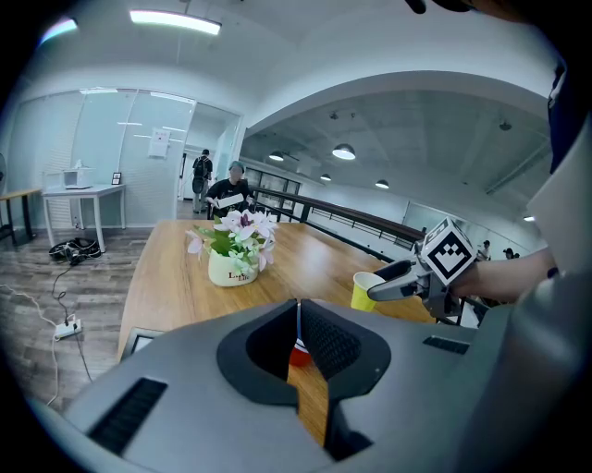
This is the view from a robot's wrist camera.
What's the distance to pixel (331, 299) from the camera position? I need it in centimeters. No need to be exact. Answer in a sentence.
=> The estimated depth of pixel (331, 299) from the camera is 35 centimeters.
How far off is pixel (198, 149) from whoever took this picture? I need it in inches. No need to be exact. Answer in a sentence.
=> The camera is separated from pixel (198, 149) by 135 inches.
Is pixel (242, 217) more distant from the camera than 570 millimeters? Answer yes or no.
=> no
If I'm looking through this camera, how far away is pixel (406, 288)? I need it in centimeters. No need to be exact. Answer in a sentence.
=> In camera coordinates, pixel (406, 288) has a depth of 19 centimeters.
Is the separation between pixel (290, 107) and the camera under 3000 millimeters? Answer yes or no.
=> yes
